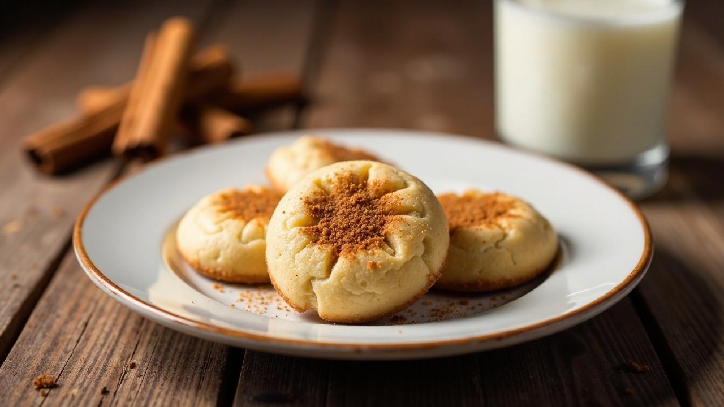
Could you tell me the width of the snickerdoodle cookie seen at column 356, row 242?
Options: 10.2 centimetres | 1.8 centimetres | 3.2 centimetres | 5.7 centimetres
5.7 centimetres

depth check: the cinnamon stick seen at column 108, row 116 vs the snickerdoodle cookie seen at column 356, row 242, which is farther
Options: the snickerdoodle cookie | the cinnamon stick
the cinnamon stick

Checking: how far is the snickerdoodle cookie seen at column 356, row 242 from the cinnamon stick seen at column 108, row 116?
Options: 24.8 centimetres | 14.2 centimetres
24.8 centimetres

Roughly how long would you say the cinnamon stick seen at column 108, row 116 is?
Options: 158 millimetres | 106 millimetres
106 millimetres

